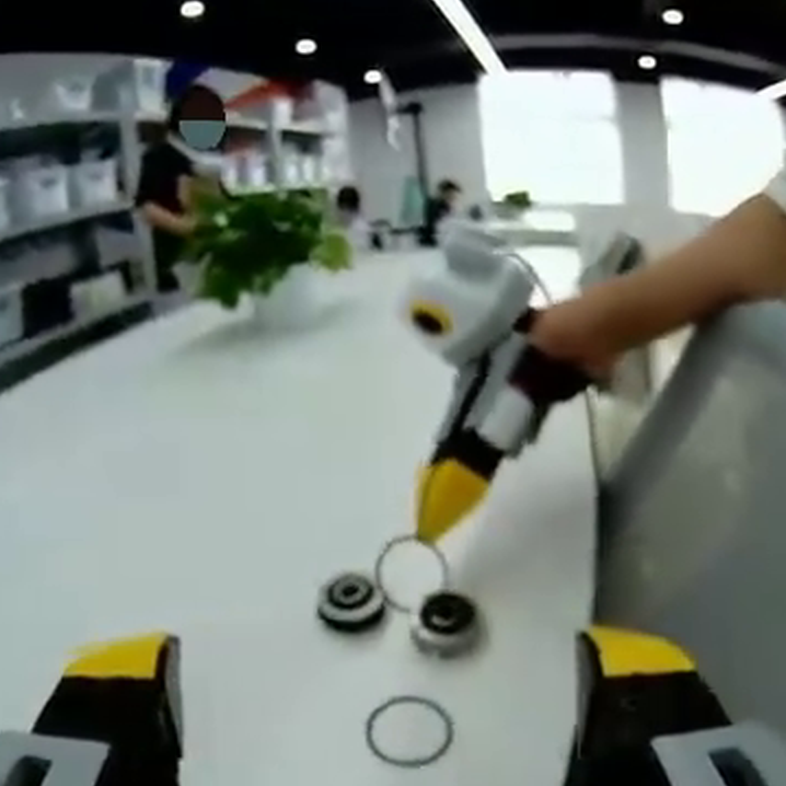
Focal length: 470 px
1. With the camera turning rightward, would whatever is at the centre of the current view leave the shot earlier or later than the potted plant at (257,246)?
later
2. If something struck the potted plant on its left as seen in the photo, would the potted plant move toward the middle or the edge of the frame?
the middle
